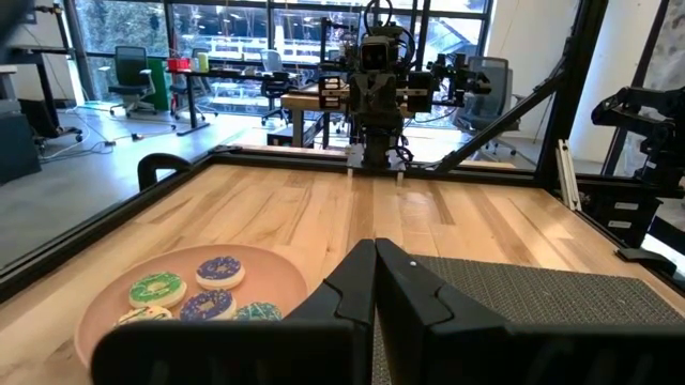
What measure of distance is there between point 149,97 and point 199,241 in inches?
184.58

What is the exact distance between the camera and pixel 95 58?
421.9cm

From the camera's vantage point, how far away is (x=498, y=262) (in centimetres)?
44.9

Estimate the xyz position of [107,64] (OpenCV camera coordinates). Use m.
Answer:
(-2.930, -1.629, 4.237)

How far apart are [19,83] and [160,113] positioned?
137.8 centimetres

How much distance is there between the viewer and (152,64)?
4.171m

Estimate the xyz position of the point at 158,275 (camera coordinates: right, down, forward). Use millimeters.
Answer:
(-189, 80, 351)

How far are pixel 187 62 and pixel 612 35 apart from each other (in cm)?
442.9

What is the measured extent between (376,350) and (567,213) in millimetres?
500

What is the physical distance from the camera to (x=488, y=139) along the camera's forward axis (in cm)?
70.7

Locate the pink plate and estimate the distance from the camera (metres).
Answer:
(287,270), 0.373 metres

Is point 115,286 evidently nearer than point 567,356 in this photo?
No

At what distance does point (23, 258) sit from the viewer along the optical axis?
37.6cm

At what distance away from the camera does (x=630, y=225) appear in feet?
2.404

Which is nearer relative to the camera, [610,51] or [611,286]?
[611,286]

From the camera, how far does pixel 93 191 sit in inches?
109.47

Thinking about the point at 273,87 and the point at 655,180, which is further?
the point at 273,87

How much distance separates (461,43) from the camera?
3861 millimetres
